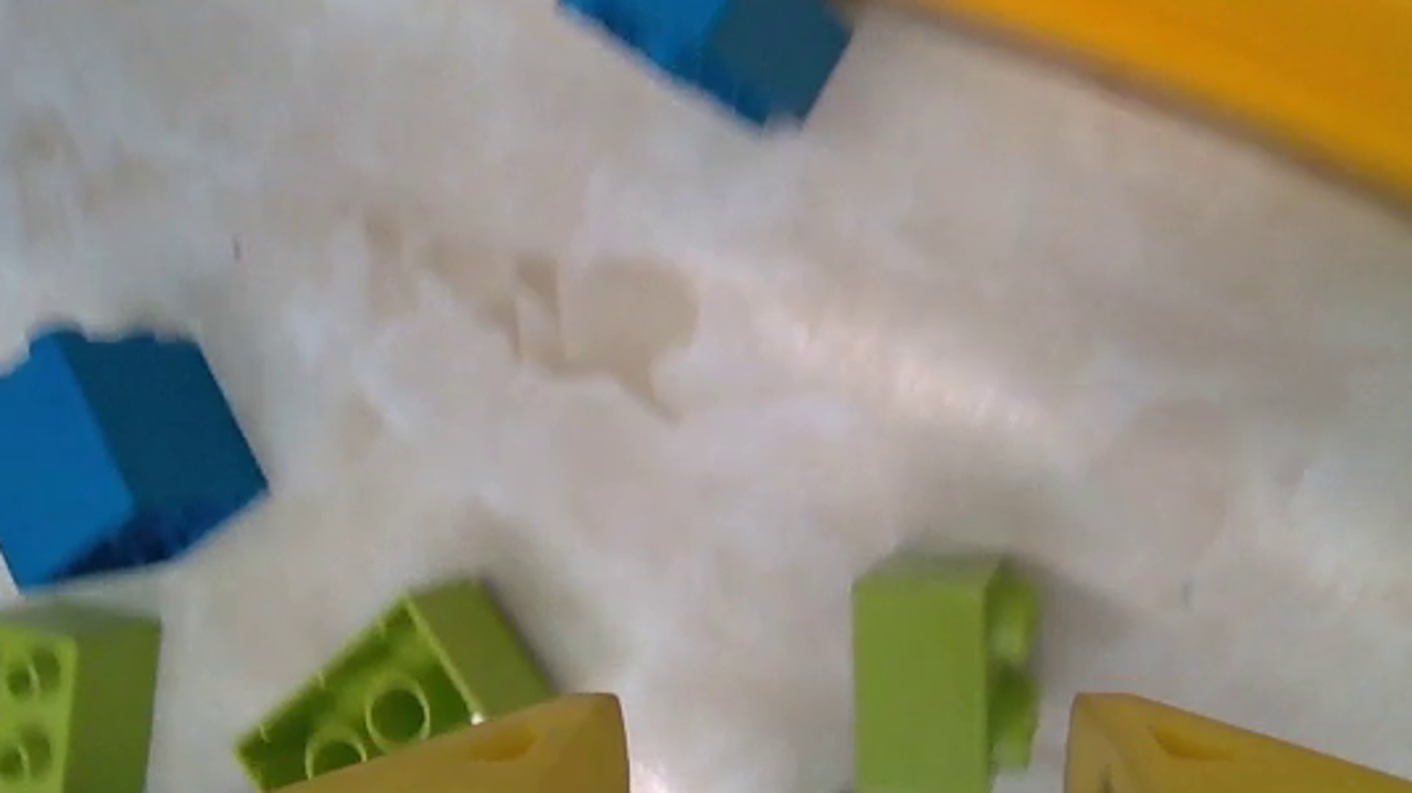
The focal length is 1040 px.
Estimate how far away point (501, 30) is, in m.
0.204
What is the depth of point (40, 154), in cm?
23.3
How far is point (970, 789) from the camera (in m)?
0.145
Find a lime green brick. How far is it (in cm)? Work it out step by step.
Location: (438, 665)
Endpoints: (265, 720), (514, 635)
Span in pixels = √((514 - 265)² + (720 - 635)²) = 263 px
True span ≈ 4.6 cm
Distance from the camera = focal length · true span / span in pixels = 1040 · 4.6 / 263 = 18.2 cm
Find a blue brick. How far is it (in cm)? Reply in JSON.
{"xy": [122, 449], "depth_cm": 18.9}
